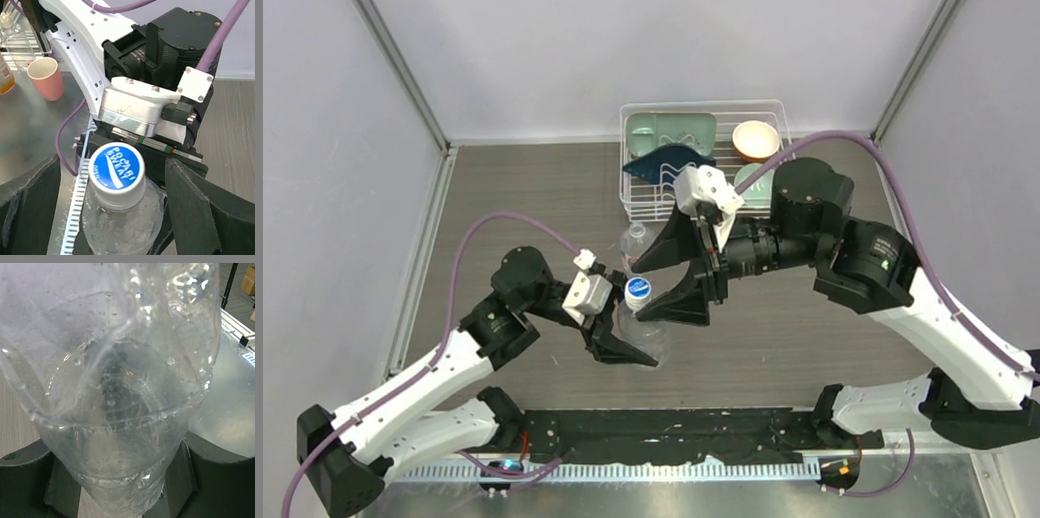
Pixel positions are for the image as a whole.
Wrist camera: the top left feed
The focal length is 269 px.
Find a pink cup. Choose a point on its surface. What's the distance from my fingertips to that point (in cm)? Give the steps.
Where the fingertips would meet: at (111, 162), depth ≈ 14.9 cm
Pink cup: at (46, 78), depth ≈ 68.5 cm
Forward = object depth - fingertip depth = 68.5 - 14.9 = 53.6 cm
Right of the fingertips ≈ -17.7 cm
Down from the fingertips ≈ -15.1 cm
Straight-line distance = sqrt(forward^2 + right^2 + down^2) = sqrt(53.6^2 + (-17.7)^2 + (-15.1)^2) = 58.4 cm
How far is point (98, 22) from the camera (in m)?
0.345
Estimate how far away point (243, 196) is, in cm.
57.4
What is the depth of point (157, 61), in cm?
25.3
